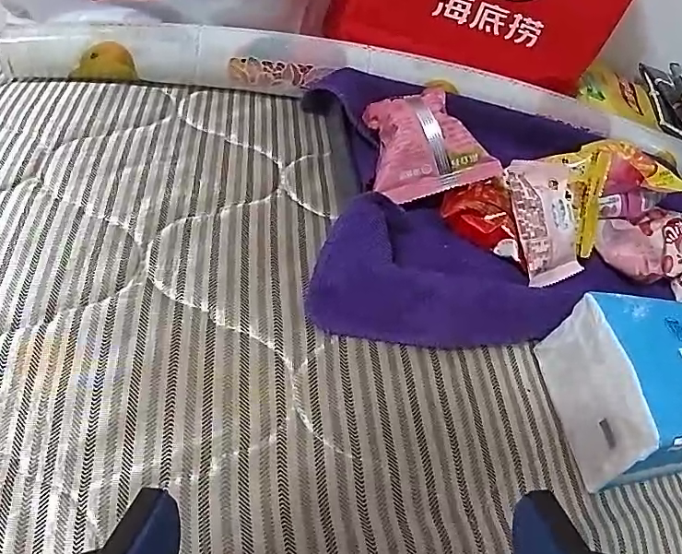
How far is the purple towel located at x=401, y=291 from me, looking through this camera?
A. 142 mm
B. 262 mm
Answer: B.
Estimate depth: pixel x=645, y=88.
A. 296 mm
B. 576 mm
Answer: B.
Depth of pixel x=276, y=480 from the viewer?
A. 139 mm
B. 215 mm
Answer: B.
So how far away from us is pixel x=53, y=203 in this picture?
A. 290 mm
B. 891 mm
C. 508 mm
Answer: A.
